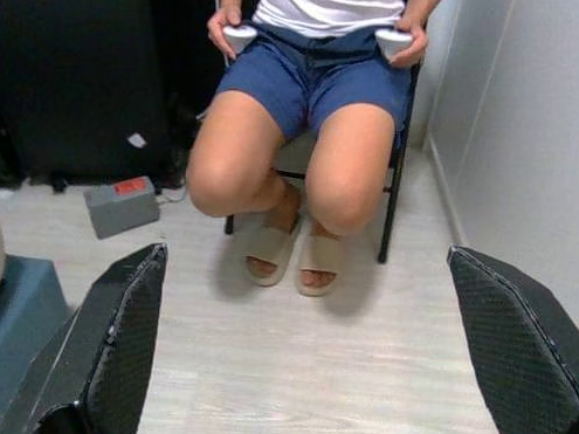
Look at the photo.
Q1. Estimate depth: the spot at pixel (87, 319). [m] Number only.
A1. 0.081

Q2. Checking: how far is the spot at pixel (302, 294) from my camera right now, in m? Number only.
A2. 1.136

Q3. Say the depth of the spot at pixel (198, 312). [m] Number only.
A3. 1.084

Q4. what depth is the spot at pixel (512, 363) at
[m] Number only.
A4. 0.088

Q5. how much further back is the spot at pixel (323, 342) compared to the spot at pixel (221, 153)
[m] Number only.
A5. 0.202

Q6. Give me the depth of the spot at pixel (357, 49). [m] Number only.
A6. 0.905

